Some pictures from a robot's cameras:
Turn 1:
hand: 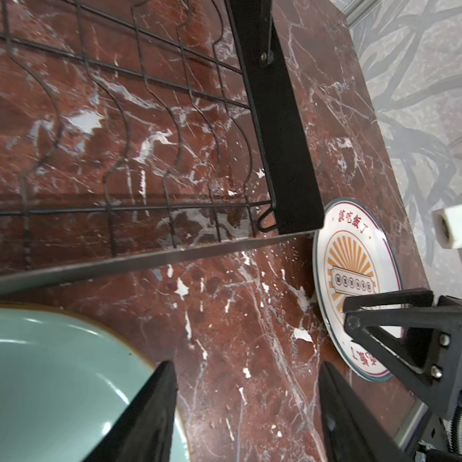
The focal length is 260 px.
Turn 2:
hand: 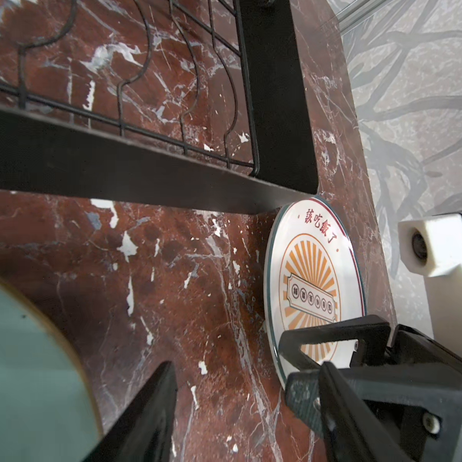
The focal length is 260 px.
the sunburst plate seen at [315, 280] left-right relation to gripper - right
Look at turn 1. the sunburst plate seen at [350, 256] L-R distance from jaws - 13.3 cm right
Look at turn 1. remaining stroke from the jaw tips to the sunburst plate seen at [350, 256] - 22.9 cm
